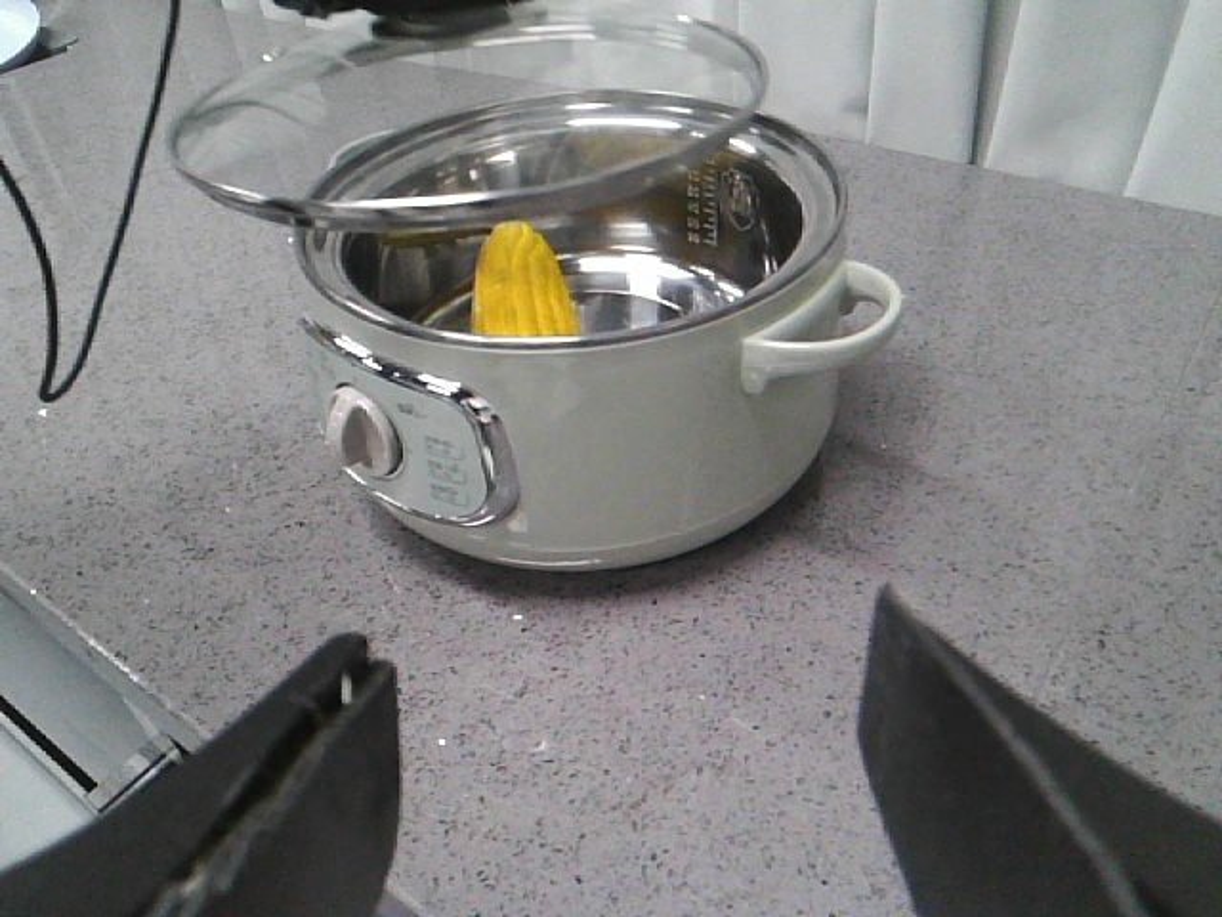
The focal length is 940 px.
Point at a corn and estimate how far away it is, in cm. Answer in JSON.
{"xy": [520, 297], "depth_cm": 43.5}
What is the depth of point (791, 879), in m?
0.314
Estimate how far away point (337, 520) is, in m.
0.460
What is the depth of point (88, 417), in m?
0.538
